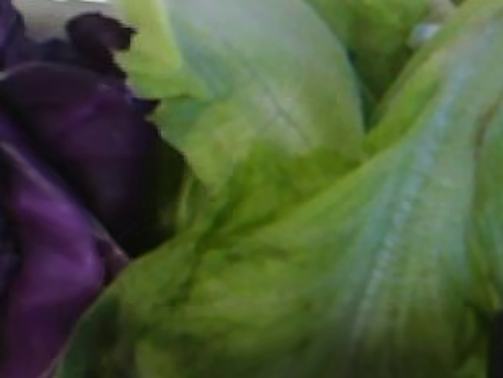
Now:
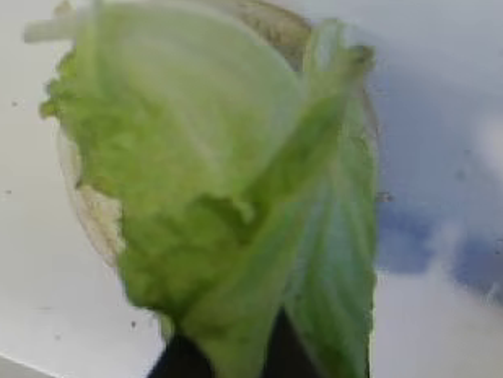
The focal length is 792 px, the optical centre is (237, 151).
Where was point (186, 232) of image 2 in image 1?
moved
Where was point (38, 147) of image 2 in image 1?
out of view
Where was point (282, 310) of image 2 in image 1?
moved
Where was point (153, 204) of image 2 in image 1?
moved
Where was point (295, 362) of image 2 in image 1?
on the gripper
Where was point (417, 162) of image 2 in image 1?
out of view
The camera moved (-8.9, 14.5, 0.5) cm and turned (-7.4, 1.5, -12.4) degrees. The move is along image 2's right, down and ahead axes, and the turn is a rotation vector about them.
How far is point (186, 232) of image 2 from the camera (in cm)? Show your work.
Same point in image 1: it moved, so can't triangulate
Depth: about 10.3 cm
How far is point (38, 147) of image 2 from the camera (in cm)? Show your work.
Same point in image 1: out of view, so can't triangulate
Depth: about 23.9 cm
